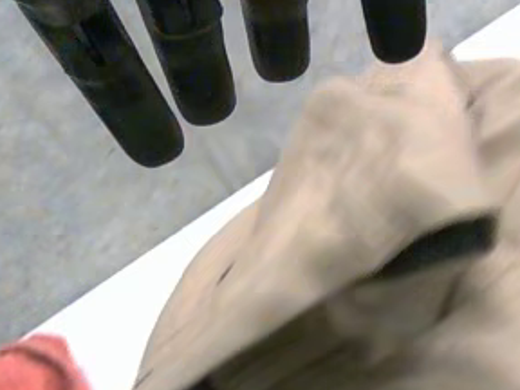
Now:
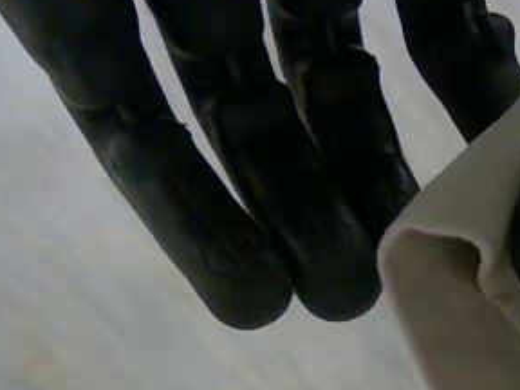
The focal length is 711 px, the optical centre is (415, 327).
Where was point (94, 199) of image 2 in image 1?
out of view
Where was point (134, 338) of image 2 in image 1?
out of view
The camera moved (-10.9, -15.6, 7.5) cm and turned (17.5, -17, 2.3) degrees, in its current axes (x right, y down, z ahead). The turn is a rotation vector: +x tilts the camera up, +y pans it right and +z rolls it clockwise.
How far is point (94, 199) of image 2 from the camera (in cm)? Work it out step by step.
In image 1: out of view, so can't triangulate
Estimated depth ≈ 53.7 cm
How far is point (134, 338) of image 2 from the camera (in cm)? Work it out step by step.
In image 1: out of view, so can't triangulate
Estimated depth ≈ 54.0 cm
